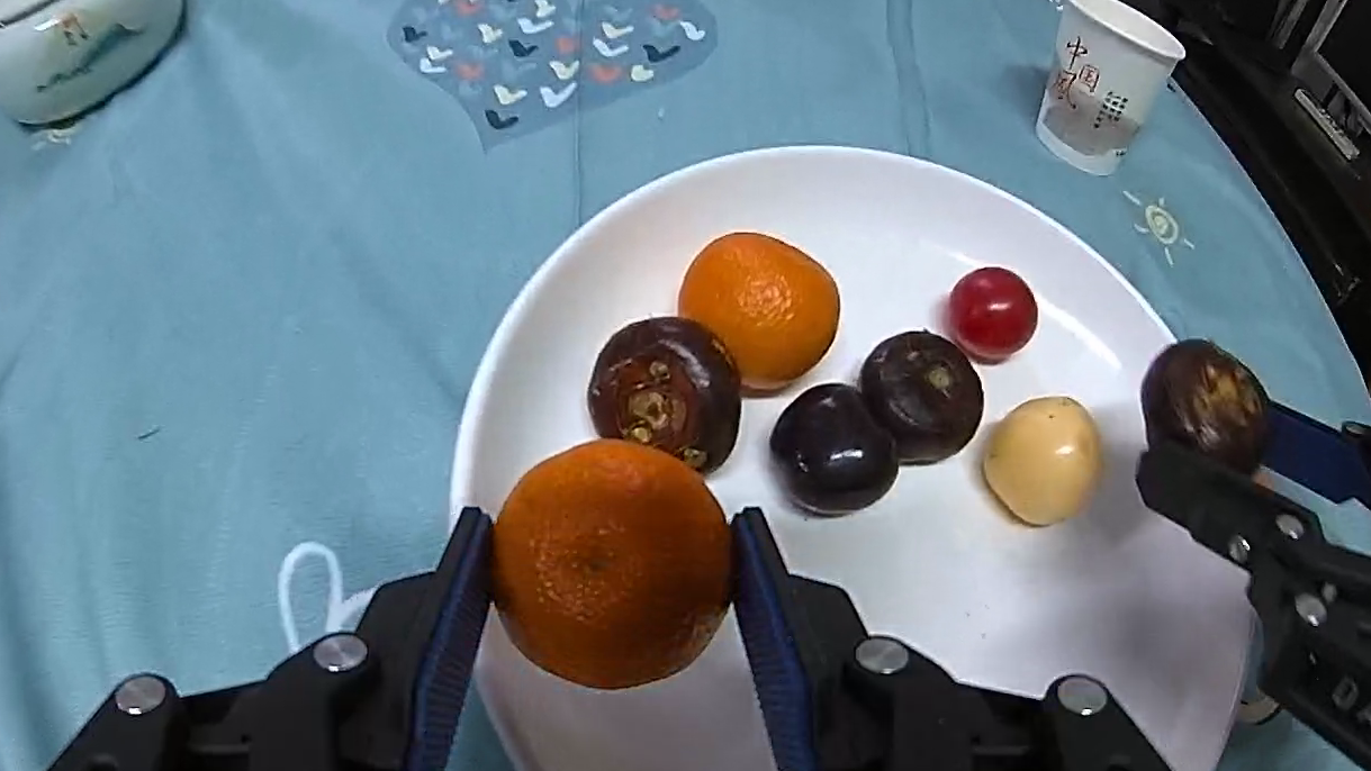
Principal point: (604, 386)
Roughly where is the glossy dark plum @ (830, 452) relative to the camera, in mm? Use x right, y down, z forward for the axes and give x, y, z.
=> [58, 27, 172]
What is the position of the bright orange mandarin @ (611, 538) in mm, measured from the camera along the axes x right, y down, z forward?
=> [0, 30, 107]
